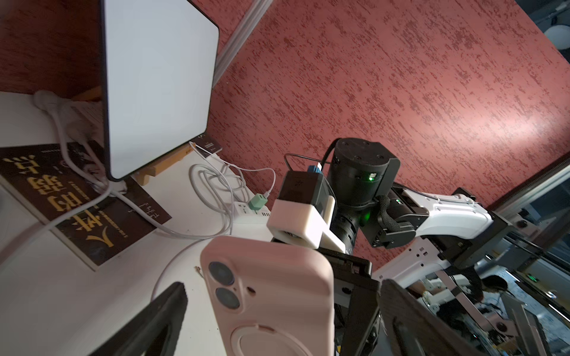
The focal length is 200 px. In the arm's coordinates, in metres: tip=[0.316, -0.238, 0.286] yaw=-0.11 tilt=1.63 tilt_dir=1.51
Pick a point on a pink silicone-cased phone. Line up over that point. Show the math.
Pink silicone-cased phone: pixel (282, 320)
Spot straight below the gripper: (283, 289)
Gap right in the image ≈ 0.017 m
Gap up in the image ≈ 0.003 m
Image right, in the arm's axes = (cos(yaw), sin(yaw)) = (cos(-0.11), sin(-0.11)) = (0.994, -0.110)
Image up, in the arm's axes = (-sin(yaw), cos(yaw)) = (0.110, 0.994)
Move = gap right × image right + gap up × image up = 0.017 × (0.994, -0.110) + 0.003 × (0.110, 0.994) = (0.017, 0.001) m
Goal = tip + move = (0.316, -0.238) + (0.017, 0.001) = (0.333, -0.237) m
Length of the move = √(0.017² + 0.001²) = 0.017 m
Lined up to begin with (within 0.02 m)? 0.017 < 0.02, so yes
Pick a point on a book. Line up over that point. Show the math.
Book: pixel (90, 242)
Spot straight below the gripper: (283, 289)
Gap right in the image ≈ -0.131 m
Gap up in the image ≈ 0.158 m
Image right, in the arm's axes = (cos(yaw), sin(yaw)) = (cos(-0.11), sin(-0.11)) = (0.994, -0.110)
Image up, in the arm's axes = (-sin(yaw), cos(yaw)) = (0.110, 0.994)
Move = gap right × image right + gap up × image up = -0.131 × (0.994, -0.110) + 0.158 × (0.110, 0.994) = (-0.113, 0.171) m
Goal = tip + move = (0.316, -0.238) + (-0.113, 0.171) = (0.203, -0.067) m
Length of the move = √((-0.113)² + 0.171²) = 0.205 m
Lined up to begin with (within 0.02 m)? 0.205 ≥ 0.02, so no
